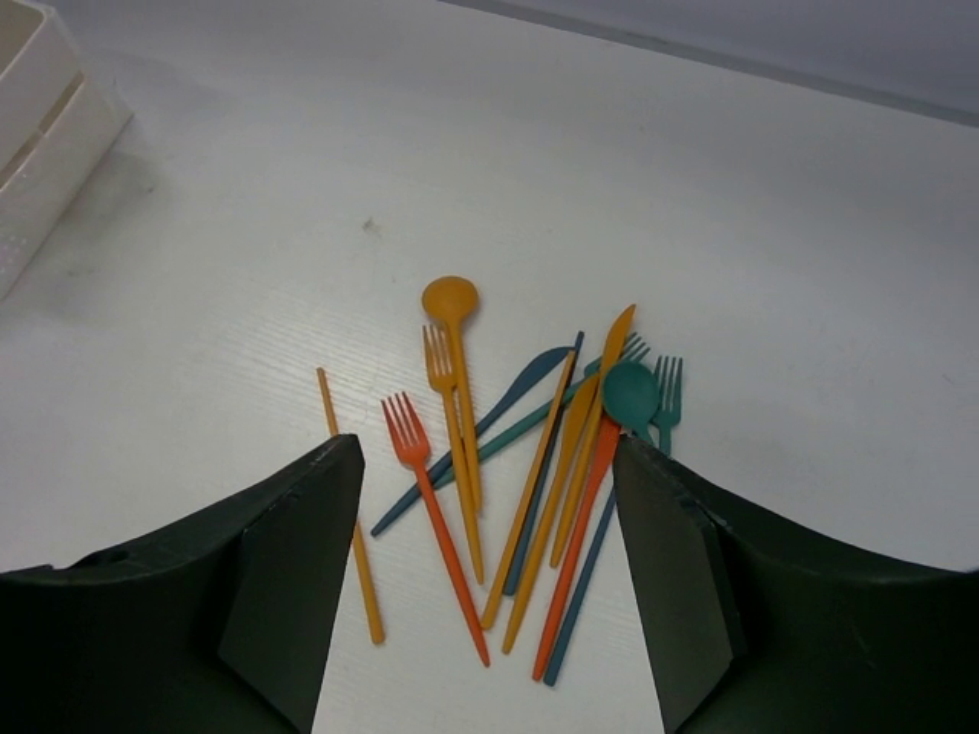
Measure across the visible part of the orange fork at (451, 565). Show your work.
Physical size ≈ 18.0 cm
Opposite edges: (395, 396), (485, 666)
Size in pixels = √((485 - 395)² + (666 - 396)²) = 285 px
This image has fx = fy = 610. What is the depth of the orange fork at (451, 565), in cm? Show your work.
Distance = focal length × physical size / size in pixels = 610 × 18.0 / 285 = 38.5 cm
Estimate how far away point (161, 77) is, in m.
0.541
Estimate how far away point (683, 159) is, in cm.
49.1
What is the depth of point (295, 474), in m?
0.114
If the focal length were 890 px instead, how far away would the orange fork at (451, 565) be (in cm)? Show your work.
Distance = focal length × physical size / size in pixels = 890 × 18.0 / 285 = 56.2 cm
